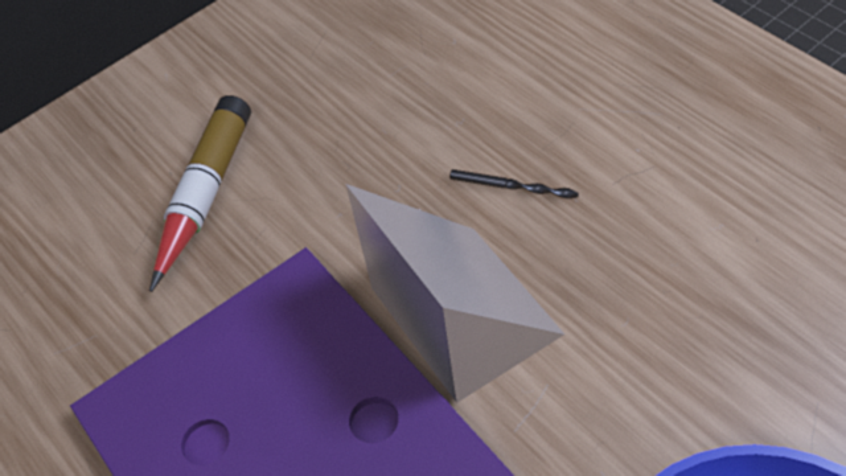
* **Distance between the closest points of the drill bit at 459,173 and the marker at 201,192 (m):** 0.094
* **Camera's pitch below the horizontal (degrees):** 54
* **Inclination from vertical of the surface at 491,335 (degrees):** 0
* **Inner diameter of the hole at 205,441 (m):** 0.017
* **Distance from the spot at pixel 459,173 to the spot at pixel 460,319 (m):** 0.110
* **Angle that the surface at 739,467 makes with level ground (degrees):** 67
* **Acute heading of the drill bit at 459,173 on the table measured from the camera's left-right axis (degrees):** 16
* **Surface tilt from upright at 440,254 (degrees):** 36
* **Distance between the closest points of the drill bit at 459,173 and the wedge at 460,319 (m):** 0.022
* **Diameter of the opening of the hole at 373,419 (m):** 0.017
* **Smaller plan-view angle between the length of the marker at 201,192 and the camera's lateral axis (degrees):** 77
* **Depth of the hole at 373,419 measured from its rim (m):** 0.005
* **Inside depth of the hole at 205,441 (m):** 0.004
